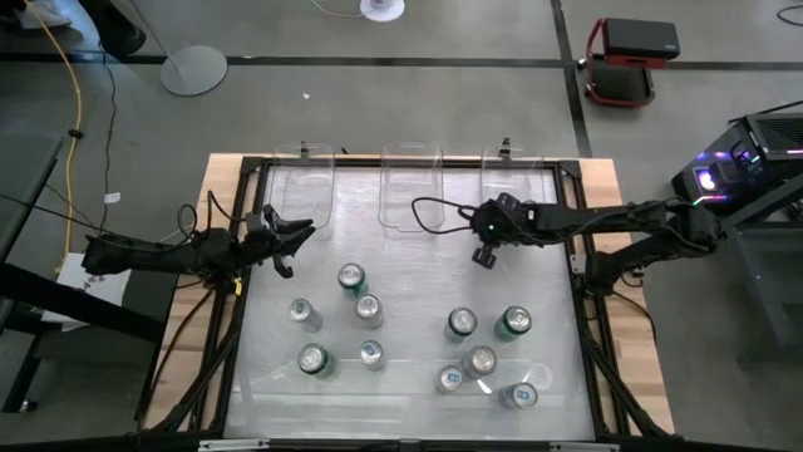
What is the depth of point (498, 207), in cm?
80.2
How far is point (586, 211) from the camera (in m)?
0.750
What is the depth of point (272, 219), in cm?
90.6
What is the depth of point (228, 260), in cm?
81.4
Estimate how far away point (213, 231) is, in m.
0.785
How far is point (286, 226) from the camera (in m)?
0.871
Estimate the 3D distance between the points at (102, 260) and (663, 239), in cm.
110.0
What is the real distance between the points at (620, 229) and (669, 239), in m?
0.076
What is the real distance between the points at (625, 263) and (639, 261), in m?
0.027
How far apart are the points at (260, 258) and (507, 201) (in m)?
0.573
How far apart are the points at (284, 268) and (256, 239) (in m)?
0.083
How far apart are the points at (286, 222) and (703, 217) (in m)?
0.792
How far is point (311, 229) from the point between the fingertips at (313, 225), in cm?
1.4
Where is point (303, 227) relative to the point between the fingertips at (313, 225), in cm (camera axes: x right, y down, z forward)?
-2.4, 0.6, 0.9
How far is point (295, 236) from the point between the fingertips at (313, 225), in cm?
4.7
